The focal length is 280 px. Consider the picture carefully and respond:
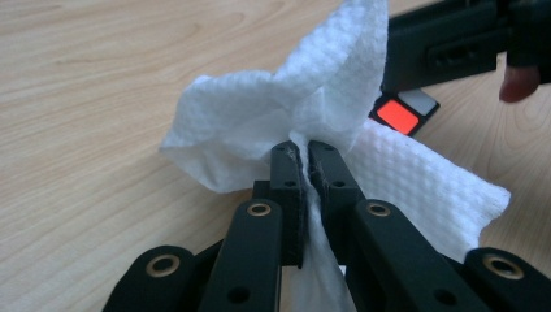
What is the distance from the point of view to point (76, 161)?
135mm

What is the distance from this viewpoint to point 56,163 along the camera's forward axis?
13.3 cm

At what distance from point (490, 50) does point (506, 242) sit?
0.392 ft

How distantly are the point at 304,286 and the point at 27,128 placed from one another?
0.15m

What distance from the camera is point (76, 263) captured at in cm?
11.1

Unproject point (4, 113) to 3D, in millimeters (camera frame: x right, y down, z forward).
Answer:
(-137, -22, 142)

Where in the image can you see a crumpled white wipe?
[286,124]

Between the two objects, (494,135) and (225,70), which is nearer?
(225,70)

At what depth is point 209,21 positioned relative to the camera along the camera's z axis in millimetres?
222

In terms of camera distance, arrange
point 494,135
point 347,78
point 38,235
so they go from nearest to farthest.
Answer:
1. point 347,78
2. point 38,235
3. point 494,135

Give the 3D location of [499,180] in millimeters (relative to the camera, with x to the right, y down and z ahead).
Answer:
(149, 16, 186)

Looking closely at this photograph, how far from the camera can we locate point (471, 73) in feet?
0.34

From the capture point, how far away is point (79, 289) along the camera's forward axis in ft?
0.35

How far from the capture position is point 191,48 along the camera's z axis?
0.652 ft

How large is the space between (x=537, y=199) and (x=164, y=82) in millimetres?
252

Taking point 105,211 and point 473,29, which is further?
point 105,211

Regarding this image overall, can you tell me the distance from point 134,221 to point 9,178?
5.9 cm

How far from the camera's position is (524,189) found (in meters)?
0.19
